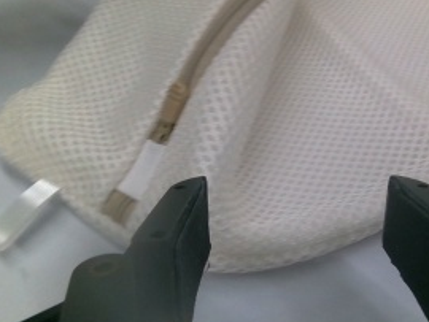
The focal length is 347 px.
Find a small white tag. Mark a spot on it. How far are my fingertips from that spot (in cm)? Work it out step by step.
Where the fingertips would meet: pixel (294, 200), depth ~ 11.2 cm
Small white tag: pixel (19, 213), depth ~ 15.5 cm
Ahead = object depth - fingertip depth = 15.5 - 11.2 = 4.3 cm
Right of the fingertips ~ -12.0 cm
Down from the fingertips ~ 0.8 cm
Distance = sqrt(ahead**2 + right**2 + down**2) = sqrt(4.3**2 + (-12.0)**2 + 0.8**2) = 12.8 cm
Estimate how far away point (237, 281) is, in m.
0.13
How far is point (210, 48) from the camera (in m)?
0.15
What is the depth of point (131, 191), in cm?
13.2
